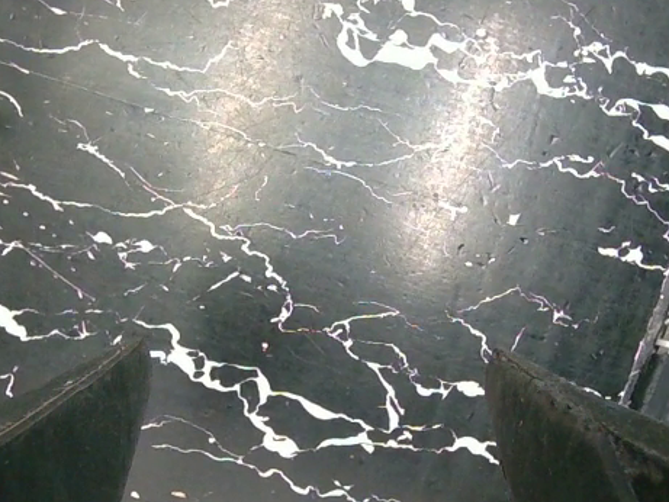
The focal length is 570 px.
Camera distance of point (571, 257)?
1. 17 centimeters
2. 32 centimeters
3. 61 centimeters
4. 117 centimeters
2
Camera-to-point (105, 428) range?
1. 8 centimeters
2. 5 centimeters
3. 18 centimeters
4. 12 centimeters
4
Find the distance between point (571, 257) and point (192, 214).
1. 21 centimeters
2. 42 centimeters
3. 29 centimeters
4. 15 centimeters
1
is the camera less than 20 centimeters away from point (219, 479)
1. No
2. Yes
1
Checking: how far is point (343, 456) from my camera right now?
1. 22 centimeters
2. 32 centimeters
2
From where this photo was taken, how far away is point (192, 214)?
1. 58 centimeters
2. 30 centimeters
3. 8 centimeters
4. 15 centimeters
2
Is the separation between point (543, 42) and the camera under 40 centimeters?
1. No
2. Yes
2
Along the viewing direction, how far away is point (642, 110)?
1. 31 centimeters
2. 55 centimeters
1
